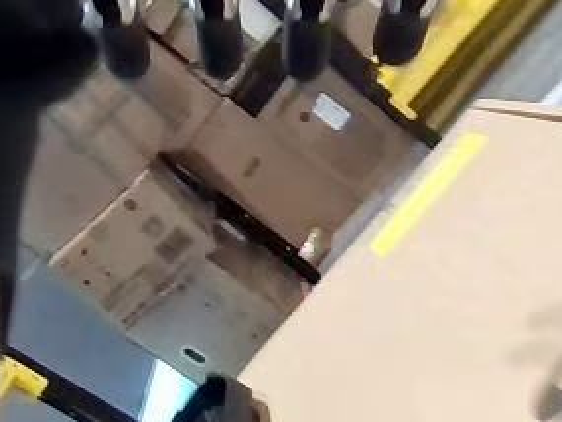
Prompt: Distance between the spot at (505, 56) and the spot at (85, 257) please
Answer in m.
Response: 1.1 meters

Prompt: Camera-to-spot at (515, 18) range (m)?
Response: 1.6 meters

Prompt: From this vantage point, how far off is the spot at (306, 64) (m)?
Response: 0.2 meters

Prompt: Find the distance between the spot at (505, 56) and the camera. Answer in m.
Response: 1.6 meters

Prompt: Need depth of the spot at (85, 257) from the camera. Answer in m.
Response: 1.4 meters

Prompt: Checking: how far is the spot at (515, 18) from the spot at (30, 12) (m)?
Response: 1.7 meters

Prompt: Estimate depth: the spot at (117, 243). Answer in m.
Response: 1.3 meters

